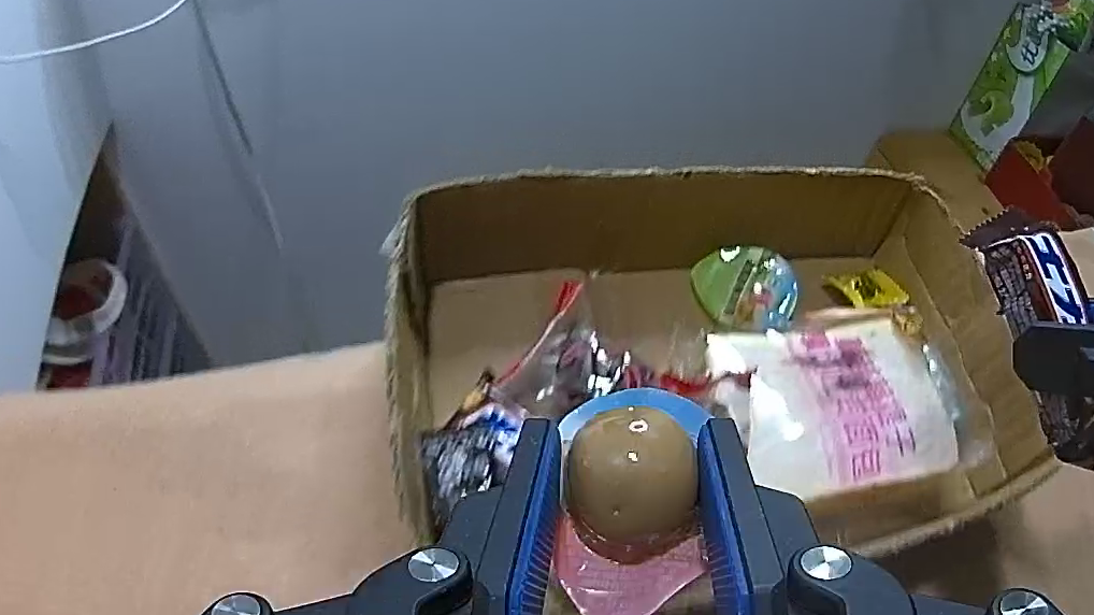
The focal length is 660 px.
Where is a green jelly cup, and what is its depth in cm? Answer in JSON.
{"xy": [744, 285], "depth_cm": 30.2}
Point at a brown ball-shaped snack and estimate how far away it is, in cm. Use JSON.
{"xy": [631, 468], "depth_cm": 11.2}
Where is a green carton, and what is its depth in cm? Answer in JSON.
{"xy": [1028, 65], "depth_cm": 76.5}
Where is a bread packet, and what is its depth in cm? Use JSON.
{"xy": [846, 403], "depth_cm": 24.4}
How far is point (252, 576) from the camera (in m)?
0.20
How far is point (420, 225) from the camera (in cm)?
26.3
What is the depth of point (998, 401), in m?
0.27
